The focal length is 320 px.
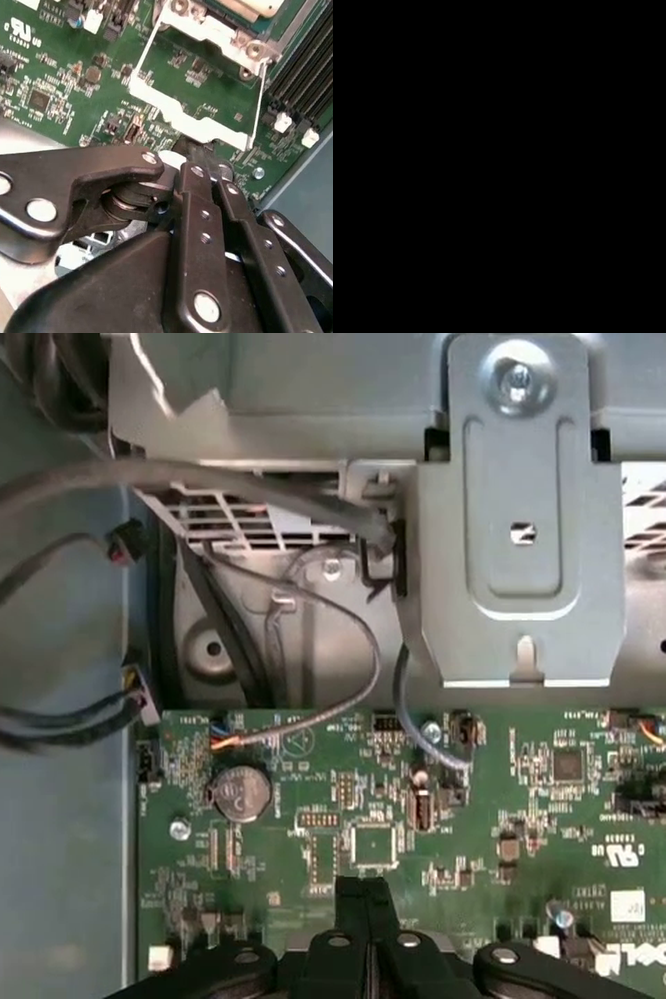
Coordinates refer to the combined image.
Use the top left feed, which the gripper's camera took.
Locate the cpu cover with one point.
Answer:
(178,111)

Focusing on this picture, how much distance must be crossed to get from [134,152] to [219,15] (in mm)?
98

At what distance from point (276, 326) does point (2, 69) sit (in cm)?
18.1

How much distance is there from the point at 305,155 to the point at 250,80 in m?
0.06

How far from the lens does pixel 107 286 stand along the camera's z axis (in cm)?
6.3

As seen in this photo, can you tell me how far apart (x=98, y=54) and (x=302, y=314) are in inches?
6.35

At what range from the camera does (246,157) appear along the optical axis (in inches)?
8.39

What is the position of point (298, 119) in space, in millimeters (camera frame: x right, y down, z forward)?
(75, -27, 183)

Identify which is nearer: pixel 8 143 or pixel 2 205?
pixel 2 205

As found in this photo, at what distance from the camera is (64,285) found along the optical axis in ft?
0.19

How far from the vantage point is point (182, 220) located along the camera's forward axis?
0.283 feet

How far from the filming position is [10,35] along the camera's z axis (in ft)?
0.58

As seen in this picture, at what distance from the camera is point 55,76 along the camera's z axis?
188mm

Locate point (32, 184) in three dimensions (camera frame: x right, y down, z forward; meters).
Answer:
(-0.031, 0.004, 0.075)

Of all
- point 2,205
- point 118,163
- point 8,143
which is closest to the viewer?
point 2,205

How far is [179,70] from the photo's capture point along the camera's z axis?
185 millimetres

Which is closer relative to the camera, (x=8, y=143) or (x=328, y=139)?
(x=328, y=139)

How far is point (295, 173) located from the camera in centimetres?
21.1
